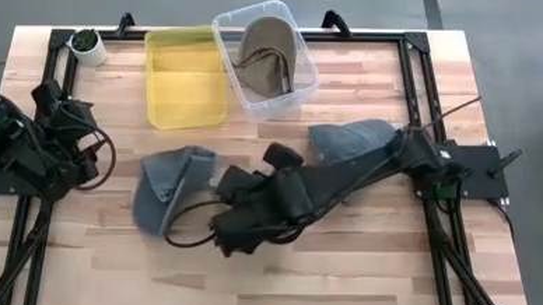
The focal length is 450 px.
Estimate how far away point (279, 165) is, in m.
0.745
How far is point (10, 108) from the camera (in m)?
0.605
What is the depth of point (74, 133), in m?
0.689
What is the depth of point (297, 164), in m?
0.753
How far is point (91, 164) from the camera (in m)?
0.730
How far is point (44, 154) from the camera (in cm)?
62.5
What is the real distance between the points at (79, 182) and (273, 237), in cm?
33.8
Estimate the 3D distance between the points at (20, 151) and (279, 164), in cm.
39.5
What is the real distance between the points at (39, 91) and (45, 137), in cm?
9.7
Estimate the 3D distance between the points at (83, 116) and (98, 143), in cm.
11.2
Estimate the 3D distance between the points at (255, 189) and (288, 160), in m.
0.145
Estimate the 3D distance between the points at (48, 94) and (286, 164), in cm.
40.9
